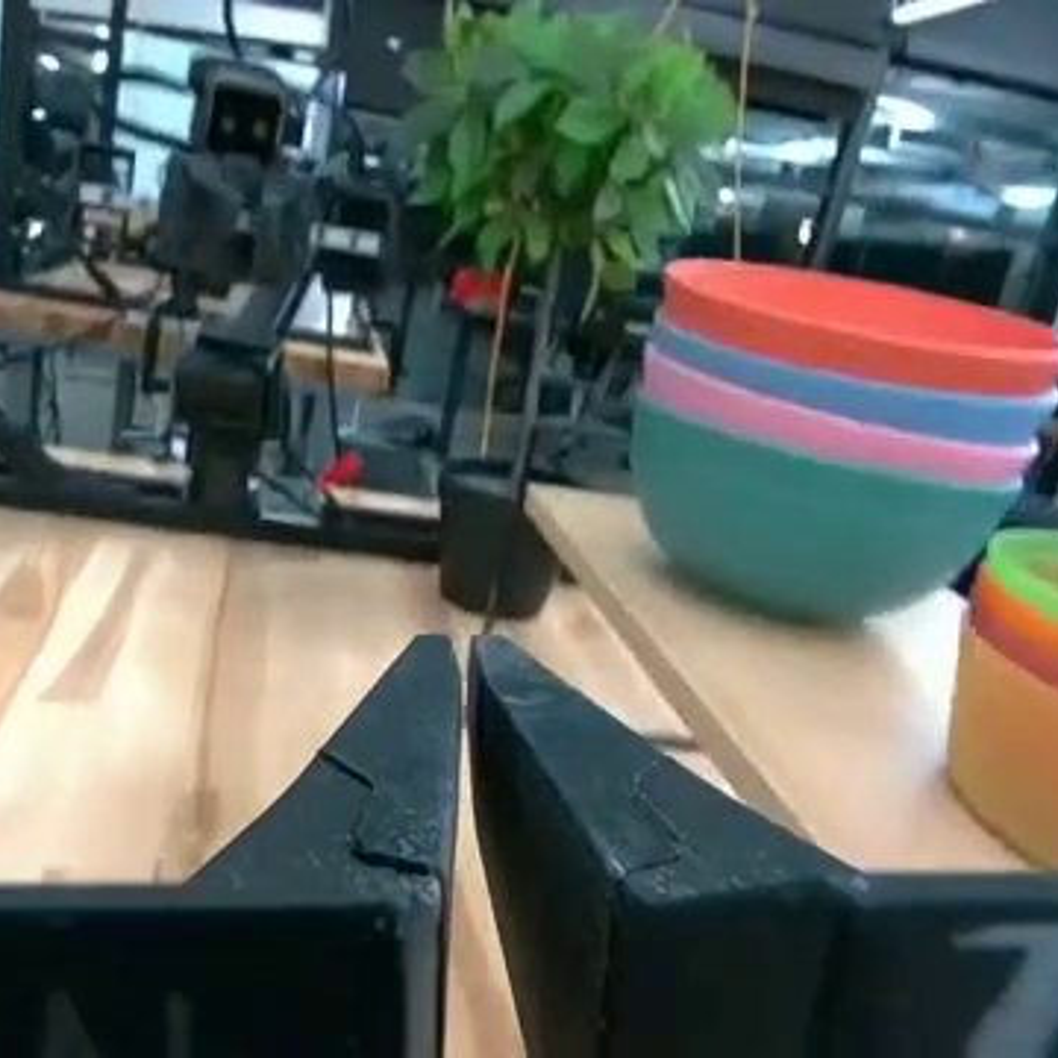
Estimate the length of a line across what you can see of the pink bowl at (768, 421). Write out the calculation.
True span: about 13.4 cm
Edge pixels: (646, 378), (1021, 475)
Span in the image = sqrt((1021 - 646)^2 + (475 - 378)^2) = 387 px
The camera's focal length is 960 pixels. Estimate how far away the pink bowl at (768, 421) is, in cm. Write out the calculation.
Distance from the camera = focal length * true span / span in the image = 960 * 13.4 / 387 = 33.2 cm
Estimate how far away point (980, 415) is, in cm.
31.7
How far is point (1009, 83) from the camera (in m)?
3.76
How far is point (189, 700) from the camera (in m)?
0.53
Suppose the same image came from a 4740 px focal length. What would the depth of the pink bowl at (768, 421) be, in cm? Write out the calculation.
Distance from the camera = focal length * true span / span in the image = 4740 * 13.4 / 387 = 164.1 cm
